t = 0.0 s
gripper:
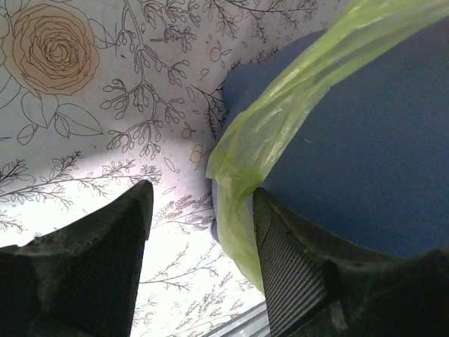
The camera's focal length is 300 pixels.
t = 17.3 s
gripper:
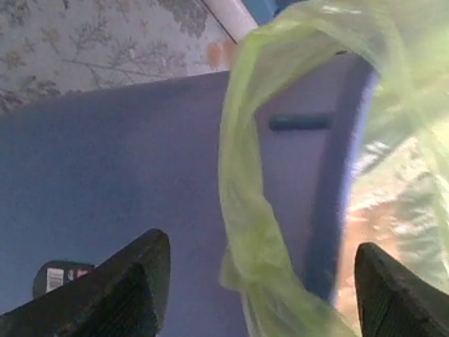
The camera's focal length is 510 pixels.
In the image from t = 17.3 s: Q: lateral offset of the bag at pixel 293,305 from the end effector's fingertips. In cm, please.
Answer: right by 1cm
